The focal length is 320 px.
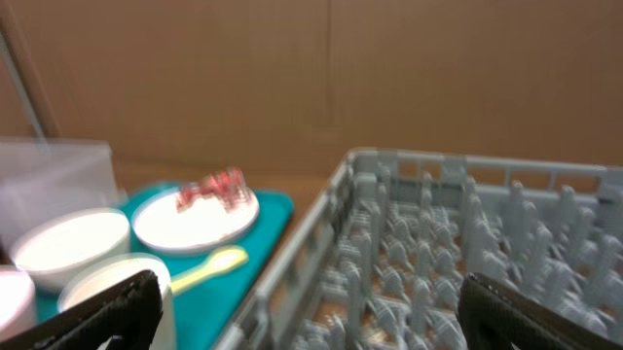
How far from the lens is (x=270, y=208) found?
1.763ft

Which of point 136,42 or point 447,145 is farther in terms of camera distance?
point 136,42

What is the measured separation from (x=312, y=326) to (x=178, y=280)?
176mm

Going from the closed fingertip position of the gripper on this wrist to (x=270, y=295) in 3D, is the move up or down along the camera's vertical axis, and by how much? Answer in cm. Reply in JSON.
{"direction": "down", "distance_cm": 5.3}

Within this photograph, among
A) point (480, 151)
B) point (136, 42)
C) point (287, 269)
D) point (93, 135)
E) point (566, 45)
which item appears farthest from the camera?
point (93, 135)

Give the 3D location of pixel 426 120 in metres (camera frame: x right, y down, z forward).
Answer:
(0.209, -0.094, 0.556)

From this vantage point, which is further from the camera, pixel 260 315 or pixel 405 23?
pixel 405 23

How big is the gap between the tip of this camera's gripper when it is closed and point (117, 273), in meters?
0.254

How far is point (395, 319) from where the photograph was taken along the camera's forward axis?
30.3 centimetres

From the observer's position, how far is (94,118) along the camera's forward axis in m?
0.803

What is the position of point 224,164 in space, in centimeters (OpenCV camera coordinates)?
(-19.3, -2.0, 72.4)

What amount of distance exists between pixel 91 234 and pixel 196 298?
0.649 ft

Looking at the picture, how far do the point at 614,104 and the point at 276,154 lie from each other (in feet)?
1.862

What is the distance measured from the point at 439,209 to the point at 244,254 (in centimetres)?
28.9

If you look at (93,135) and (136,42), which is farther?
(93,135)

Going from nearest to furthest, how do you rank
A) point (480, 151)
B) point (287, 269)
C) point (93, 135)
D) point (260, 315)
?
point (260, 315), point (287, 269), point (480, 151), point (93, 135)

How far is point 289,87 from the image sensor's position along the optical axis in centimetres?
60.6

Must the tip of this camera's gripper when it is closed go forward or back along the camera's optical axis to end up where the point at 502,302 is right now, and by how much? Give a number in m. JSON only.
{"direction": "back", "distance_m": 0.020}

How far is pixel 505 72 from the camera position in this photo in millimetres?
494

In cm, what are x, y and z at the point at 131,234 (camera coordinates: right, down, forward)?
(-27.0, 9.4, 48.0)

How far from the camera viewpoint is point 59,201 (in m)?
0.468

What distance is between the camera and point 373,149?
1.987 feet

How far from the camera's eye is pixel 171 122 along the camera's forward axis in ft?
2.375

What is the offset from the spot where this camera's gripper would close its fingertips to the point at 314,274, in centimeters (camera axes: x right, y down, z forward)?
(0.7, 6.7, 22.3)

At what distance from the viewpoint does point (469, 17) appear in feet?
1.579

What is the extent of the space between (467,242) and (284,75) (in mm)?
421

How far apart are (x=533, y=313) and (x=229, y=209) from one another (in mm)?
480
